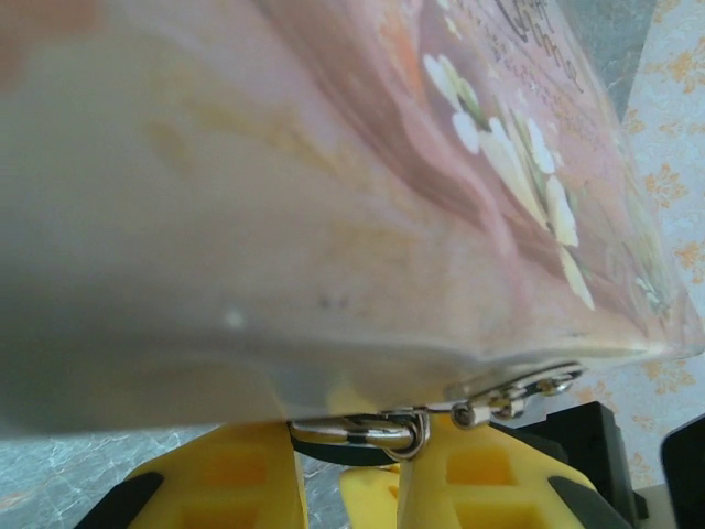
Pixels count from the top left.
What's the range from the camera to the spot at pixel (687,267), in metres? Somewhere near 0.502 metres.
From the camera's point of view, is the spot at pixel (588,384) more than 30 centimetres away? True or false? True
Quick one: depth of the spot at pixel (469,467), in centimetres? It's about 7.1 centimetres away.
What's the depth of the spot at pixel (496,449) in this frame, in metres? The camera is 0.071 metres from the spot at pixel (496,449).
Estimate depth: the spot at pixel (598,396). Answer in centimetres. 57.4 centimetres.
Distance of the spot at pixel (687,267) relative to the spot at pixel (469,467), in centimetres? 57.5 centimetres or so.
